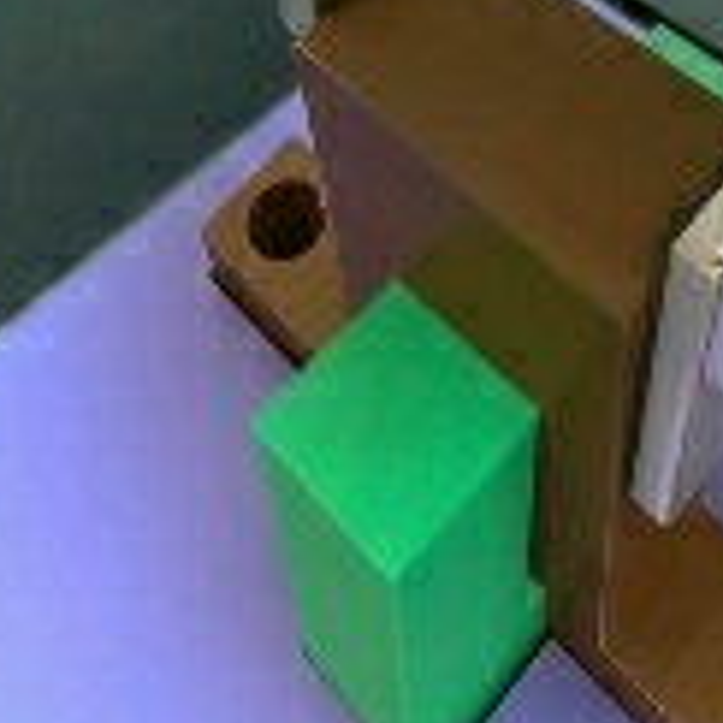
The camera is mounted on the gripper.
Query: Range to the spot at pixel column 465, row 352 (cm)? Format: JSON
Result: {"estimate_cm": 14.0}
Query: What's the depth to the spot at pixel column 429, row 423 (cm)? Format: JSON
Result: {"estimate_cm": 13.4}
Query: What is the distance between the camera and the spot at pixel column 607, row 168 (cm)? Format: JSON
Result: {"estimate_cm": 11.9}
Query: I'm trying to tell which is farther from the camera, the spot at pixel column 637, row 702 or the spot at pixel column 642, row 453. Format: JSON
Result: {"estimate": "spot at pixel column 637, row 702"}
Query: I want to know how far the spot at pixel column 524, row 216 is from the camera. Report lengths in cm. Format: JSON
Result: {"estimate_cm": 11.7}
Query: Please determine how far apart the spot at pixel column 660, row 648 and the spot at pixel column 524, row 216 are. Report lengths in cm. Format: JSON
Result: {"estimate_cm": 7.6}
